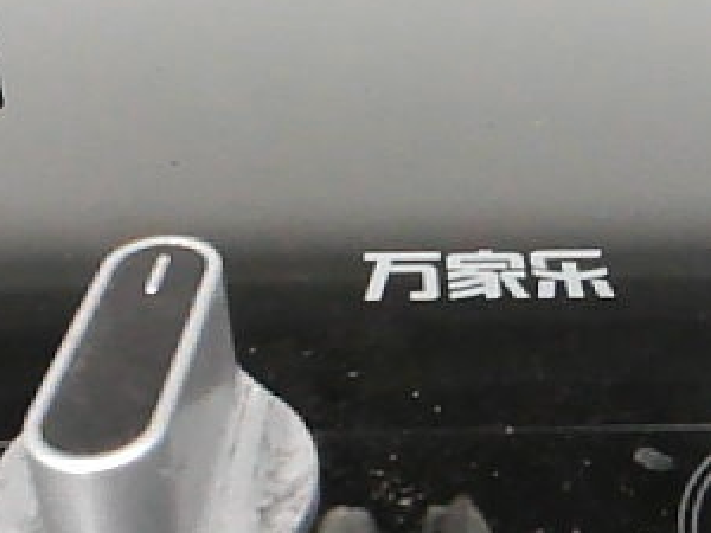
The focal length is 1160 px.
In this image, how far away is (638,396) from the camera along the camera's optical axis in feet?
0.642

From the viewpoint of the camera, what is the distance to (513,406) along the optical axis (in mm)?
194

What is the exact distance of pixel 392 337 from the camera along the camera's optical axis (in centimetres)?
21.1

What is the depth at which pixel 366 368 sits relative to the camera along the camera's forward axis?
0.668ft

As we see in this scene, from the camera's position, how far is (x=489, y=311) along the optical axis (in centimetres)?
21.6

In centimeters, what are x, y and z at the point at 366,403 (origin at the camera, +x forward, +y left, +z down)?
(19.6, -0.2, 2.3)

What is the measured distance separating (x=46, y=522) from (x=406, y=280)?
0.346 ft

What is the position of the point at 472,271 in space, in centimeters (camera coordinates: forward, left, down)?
(22.7, -2.3, 0.1)

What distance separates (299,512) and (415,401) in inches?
2.06

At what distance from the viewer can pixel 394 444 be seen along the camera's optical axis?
0.615ft

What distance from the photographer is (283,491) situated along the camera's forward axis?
0.491ft

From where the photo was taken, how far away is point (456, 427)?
190mm

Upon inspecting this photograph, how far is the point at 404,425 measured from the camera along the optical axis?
191 mm

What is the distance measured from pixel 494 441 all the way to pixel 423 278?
0.156 feet

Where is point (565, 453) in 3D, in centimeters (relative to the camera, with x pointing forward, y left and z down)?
(18.5, -3.3, 3.0)
